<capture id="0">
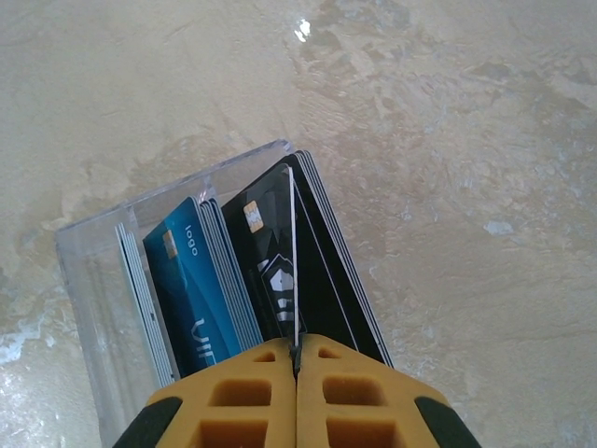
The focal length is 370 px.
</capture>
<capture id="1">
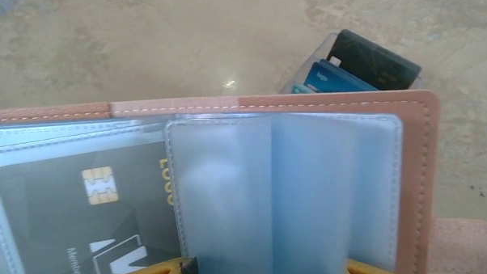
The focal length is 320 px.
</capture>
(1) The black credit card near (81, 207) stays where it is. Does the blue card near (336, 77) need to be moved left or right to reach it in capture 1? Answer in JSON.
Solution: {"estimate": "left"}
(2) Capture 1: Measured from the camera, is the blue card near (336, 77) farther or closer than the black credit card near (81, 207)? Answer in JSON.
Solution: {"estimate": "farther"}
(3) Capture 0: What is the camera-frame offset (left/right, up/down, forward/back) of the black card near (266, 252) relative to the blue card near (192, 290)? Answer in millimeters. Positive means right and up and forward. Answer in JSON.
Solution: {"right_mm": 30, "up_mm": 16, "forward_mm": -13}
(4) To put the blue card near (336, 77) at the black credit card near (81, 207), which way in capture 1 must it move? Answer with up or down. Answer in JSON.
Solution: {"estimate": "down"}
